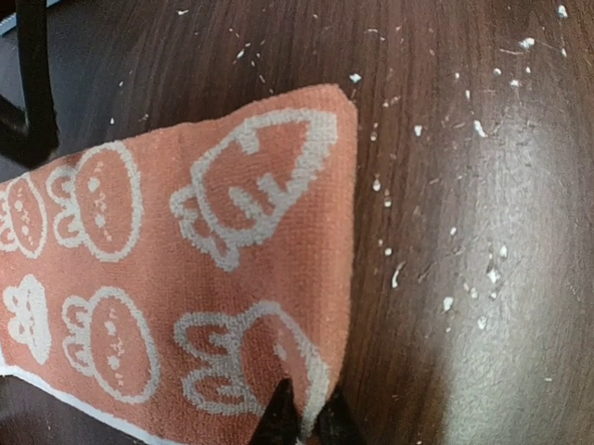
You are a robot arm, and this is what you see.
Does the point at column 309, row 143 sit beyond the 0.03 m mark from the camera? Write 1 for yes and 0 for no.
=> 1
Does the point at column 401, row 325 sit beyond the 0.2 m mark from the camera? Write 1 for yes and 0 for no.
=> 0
Does the point at column 295, row 103 sit beyond the 0.1 m mark from the camera? Write 1 for yes and 0 for no.
=> 0
Does the point at column 123, row 308 sit beyond the 0.2 m mark from the camera? Write 1 for yes and 0 for no.
=> 0
Does the point at column 139, row 32 sit beyond the 0.09 m mark from the camera? Write 1 for yes and 0 for no.
=> 1
Does the point at column 249, row 179 sit beyond the 0.1 m mark from the camera? Write 1 for yes and 0 for no.
=> 0
Depth reading at the point at column 538, row 286? Answer in meters.
=> 0.080 m
